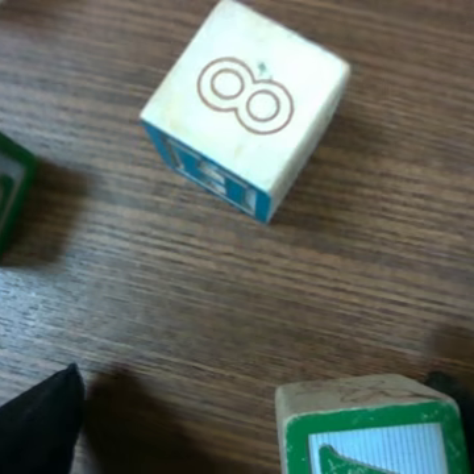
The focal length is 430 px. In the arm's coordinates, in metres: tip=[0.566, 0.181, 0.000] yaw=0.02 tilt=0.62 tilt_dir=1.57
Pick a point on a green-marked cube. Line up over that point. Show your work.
Green-marked cube: at (365, 425)
Going straight down, the gripper lands at: (250, 387)
Error right in the picture ≈ 0.020 m
Error up in the picture ≈ -0.001 m
Picture right, in the arm's axes = (cos(yaw), sin(yaw)) = (cos(0.02), sin(0.02)) = (1.000, 0.020)
Picture up, in the arm's axes = (-sin(yaw), cos(yaw)) = (-0.020, 1.000)
Move = error right × picture right + error up × picture up = 0.020 × (1.000, 0.020) + (-0.001) × (-0.020, 1.000) = (0.020, -0.001) m
New position = tip + move = (0.566, 0.181) + (0.020, -0.001) = (0.586, 0.180) m
Distance to move = √(0.020² + (-0.001)²) = 0.02002 m
Lined up already (within 0.02 m)? 0.02002 ≥ 0.02, so no
